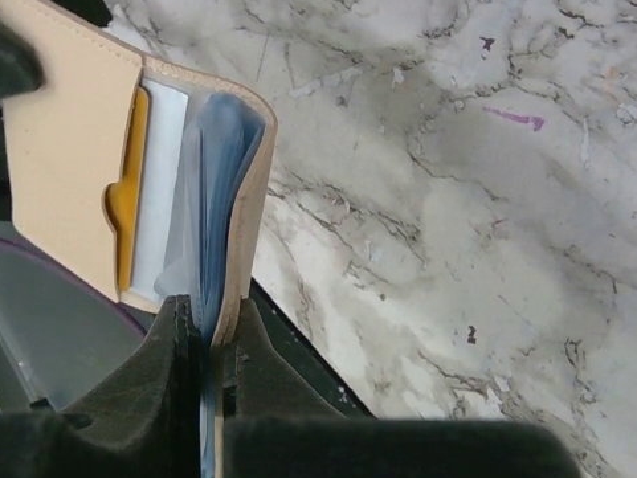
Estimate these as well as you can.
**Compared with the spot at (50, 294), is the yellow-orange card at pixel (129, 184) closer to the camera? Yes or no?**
Yes

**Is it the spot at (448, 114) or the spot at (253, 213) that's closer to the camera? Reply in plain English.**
The spot at (253, 213) sits closer.

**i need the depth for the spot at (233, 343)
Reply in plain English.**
I'd say 4.2 inches.

